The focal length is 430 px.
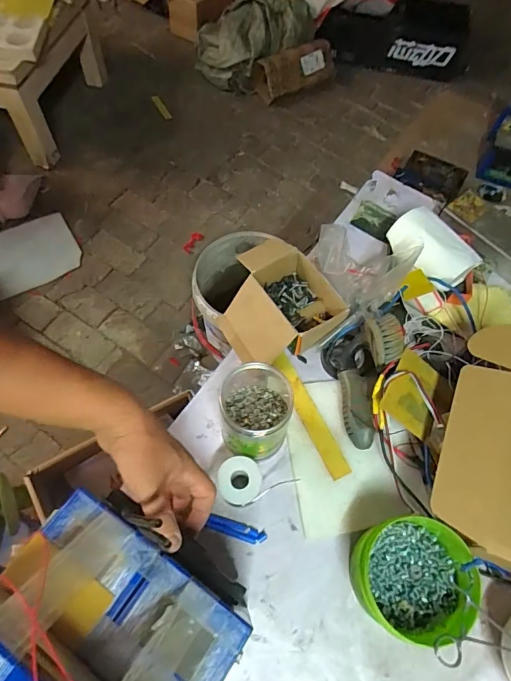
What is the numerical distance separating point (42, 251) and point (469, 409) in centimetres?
153.5

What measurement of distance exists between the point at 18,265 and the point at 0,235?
150mm

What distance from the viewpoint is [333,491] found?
0.536 meters

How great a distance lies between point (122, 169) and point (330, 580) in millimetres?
1722

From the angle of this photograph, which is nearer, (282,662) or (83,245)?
(282,662)

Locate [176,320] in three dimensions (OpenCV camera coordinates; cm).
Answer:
(-26.9, -6.9, 145.6)

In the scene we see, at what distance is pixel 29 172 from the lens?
1.675m

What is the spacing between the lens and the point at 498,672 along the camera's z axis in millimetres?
470

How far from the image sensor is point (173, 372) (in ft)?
4.523

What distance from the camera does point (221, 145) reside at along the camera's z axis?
181.7 centimetres

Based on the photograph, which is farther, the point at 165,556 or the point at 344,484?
the point at 344,484

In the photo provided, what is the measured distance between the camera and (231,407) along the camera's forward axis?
0.524 meters

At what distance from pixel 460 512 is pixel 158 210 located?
1.475 metres

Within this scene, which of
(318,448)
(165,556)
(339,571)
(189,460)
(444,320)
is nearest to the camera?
(165,556)

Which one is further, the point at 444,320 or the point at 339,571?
the point at 444,320

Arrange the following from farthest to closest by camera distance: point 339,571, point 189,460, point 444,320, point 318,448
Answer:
point 444,320 > point 318,448 > point 339,571 > point 189,460

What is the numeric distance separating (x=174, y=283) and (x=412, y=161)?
3.365ft

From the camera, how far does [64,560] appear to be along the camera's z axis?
13.41 inches

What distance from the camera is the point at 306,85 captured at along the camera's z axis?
6.148ft

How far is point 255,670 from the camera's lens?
460 millimetres

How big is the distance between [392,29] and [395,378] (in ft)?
6.406

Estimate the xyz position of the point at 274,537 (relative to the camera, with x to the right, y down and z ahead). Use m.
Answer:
(0.023, 0.239, 0.518)

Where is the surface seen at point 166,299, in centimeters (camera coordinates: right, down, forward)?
(-31.0, -14.2, 148.0)
